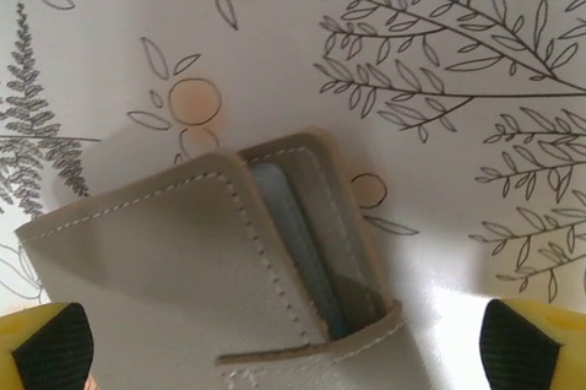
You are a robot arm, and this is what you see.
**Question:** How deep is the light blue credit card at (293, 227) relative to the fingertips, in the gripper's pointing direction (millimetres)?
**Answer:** Approximately 7 mm.

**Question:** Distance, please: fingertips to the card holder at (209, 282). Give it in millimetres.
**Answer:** Approximately 17 mm.

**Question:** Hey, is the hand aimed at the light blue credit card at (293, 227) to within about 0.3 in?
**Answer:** No.

